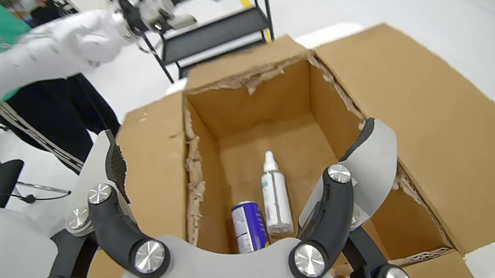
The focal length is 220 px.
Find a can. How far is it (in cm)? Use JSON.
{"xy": [246, 224], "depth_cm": 32.0}
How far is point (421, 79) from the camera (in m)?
0.245
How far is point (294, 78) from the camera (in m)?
0.384
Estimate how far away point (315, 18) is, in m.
1.869
